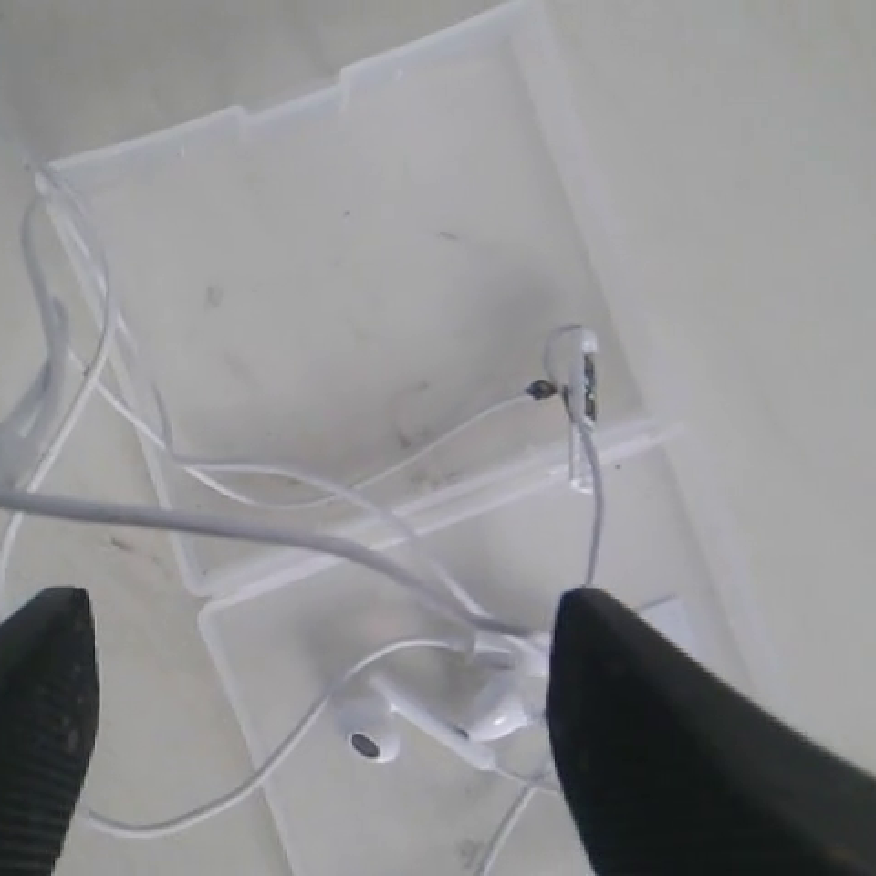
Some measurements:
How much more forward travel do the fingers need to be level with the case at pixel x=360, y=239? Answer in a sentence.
For the fingertips to be even with the case at pixel x=360, y=239, the arm must advance 10.8 centimeters.
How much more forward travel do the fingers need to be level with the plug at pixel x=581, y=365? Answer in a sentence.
For the fingertips to be even with the plug at pixel x=581, y=365, the arm must advance 9.7 centimeters.
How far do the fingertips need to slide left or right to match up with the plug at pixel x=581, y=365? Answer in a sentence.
The arm's lateral step to align the jaws with the plug at pixel x=581, y=365 is 6.0 centimeters to the right.
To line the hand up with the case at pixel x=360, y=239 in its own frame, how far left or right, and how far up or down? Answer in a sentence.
The alignment correction needed for the case at pixel x=360, y=239 in the gripper frame is 0.9 centimeters to the right and 3.6 centimeters up.
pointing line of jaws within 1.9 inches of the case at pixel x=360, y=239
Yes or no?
Yes
